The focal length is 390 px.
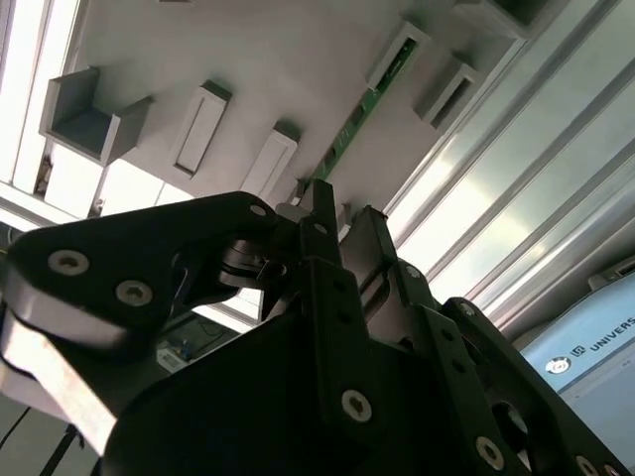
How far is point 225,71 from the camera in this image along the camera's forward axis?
224 millimetres

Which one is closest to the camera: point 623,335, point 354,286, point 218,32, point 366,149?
point 354,286

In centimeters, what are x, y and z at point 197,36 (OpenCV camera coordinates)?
(-6.5, -11.0, 21.5)

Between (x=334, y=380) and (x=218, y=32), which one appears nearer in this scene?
(x=334, y=380)

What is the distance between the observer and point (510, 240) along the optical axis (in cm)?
28.1

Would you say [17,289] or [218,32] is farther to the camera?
[218,32]

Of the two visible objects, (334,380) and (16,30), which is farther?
(16,30)

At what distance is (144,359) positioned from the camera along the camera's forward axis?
2.83 inches

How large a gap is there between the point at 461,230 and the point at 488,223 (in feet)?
0.061

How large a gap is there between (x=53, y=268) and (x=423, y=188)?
23.2cm

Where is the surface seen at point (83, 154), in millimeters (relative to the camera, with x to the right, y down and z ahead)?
(-128, -45, 215)

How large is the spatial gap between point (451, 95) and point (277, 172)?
10.9cm

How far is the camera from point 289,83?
0.741 ft

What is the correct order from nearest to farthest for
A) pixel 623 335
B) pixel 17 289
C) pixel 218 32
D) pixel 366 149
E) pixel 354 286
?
pixel 17 289
pixel 354 286
pixel 218 32
pixel 366 149
pixel 623 335

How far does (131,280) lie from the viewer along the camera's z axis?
7.4 centimetres

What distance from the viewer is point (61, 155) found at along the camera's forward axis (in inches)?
10.44

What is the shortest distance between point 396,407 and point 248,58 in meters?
0.203

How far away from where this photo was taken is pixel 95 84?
231 millimetres

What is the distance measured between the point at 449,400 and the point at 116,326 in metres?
0.062

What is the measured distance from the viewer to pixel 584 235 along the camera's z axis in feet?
0.904

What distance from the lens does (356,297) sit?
0.093 metres

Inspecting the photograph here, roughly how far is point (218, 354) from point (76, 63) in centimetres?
23.3

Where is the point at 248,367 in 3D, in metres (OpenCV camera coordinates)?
(-0.012, 0.024, 0.072)
